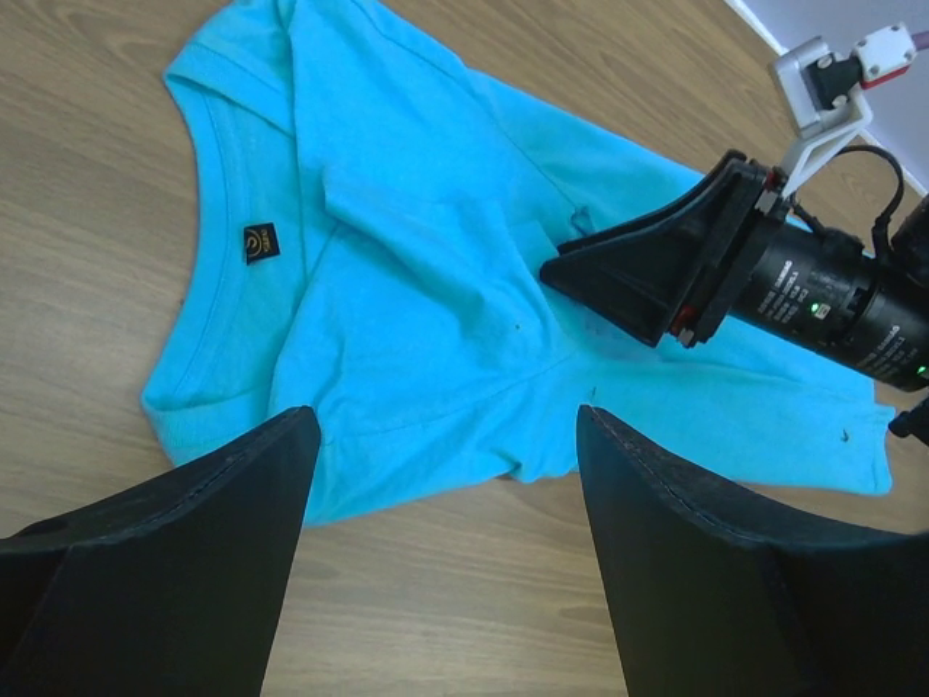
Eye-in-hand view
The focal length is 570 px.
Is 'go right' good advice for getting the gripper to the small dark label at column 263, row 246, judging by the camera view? no
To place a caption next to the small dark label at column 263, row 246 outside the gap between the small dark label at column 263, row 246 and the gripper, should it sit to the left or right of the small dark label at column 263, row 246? left
